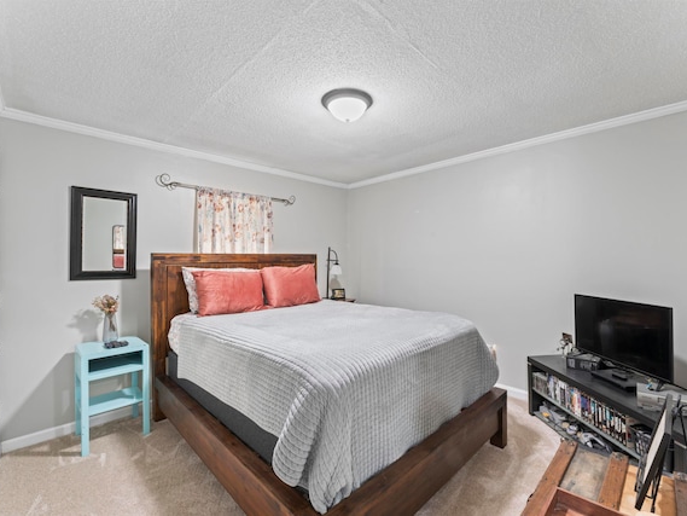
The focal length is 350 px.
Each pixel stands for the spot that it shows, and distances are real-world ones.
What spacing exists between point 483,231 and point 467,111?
4.58 ft

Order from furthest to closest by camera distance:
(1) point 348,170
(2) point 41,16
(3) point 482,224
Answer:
(1) point 348,170 > (3) point 482,224 > (2) point 41,16

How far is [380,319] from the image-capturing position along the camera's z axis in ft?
8.85

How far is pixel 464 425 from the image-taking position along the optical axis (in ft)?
7.00

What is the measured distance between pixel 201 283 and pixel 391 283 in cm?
239

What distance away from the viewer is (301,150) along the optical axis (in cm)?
357

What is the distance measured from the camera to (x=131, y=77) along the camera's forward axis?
2.17 metres

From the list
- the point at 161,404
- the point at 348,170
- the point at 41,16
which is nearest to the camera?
the point at 41,16

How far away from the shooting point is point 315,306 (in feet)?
11.4

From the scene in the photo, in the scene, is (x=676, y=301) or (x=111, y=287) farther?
(x=111, y=287)

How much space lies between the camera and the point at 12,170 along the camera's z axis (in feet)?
8.66

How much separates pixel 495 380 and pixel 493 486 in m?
0.72

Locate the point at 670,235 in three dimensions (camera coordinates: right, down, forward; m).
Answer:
(2.40, -0.17, 2.50)

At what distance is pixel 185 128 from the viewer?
299 centimetres

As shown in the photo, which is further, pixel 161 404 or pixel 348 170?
pixel 348 170

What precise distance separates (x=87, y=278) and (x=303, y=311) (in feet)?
5.91

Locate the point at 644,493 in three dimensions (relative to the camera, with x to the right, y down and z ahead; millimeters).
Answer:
(907, 709, 1032)

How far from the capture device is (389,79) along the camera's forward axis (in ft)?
7.07

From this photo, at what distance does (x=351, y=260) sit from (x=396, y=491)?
3.63m

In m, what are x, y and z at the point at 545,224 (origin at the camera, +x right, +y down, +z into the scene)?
(1.86, -0.31, 3.18)

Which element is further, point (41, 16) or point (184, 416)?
point (184, 416)

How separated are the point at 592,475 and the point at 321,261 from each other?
3.84m

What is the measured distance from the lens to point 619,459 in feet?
4.47
